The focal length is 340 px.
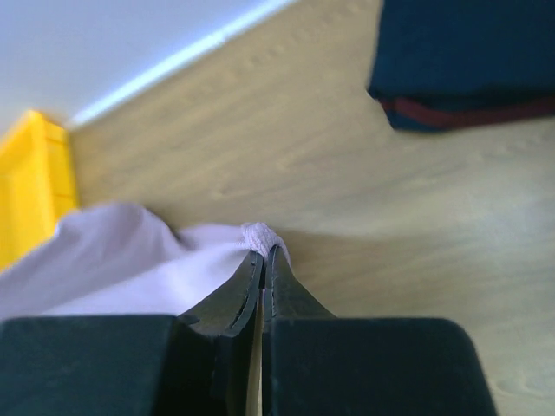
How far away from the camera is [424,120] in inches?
13.88

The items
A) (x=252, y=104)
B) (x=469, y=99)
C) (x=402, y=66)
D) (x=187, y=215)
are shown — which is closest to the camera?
(x=469, y=99)

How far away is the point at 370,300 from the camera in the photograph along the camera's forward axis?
0.378 metres

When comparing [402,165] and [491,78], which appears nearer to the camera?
[491,78]

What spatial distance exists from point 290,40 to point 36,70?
1.382 ft

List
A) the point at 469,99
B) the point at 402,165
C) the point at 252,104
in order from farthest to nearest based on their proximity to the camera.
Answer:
the point at 252,104 → the point at 402,165 → the point at 469,99

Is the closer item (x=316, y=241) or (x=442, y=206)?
(x=442, y=206)

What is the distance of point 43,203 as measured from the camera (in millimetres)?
599

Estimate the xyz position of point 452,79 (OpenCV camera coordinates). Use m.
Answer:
(0.163, -0.123, 0.319)

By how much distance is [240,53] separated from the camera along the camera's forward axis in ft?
1.671

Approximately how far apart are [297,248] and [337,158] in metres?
0.121

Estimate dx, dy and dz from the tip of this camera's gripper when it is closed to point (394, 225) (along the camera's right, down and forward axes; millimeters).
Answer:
(131, -2, 227)

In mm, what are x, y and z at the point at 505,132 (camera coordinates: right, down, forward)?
(225, -78, 337)

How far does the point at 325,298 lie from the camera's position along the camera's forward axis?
1.319 feet

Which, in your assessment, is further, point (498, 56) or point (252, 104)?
point (252, 104)

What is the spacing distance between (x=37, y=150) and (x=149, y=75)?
259 mm

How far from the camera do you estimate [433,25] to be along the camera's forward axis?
335 millimetres

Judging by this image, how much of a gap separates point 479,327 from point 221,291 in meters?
0.326

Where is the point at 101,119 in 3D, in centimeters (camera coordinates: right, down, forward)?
(-34.0, -17.5, 65.2)

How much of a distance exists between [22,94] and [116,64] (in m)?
0.188

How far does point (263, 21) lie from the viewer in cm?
49.7

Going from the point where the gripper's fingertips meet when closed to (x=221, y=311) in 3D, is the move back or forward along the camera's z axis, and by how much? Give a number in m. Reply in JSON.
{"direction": "back", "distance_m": 0.070}

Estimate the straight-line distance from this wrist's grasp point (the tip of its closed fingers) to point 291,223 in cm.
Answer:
28.7

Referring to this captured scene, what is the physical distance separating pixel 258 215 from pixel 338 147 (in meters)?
0.136

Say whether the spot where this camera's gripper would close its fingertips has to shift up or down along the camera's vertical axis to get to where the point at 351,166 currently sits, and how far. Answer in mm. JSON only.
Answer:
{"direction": "up", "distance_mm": 71}

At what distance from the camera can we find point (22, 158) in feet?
2.460

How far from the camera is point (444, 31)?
1.075 feet
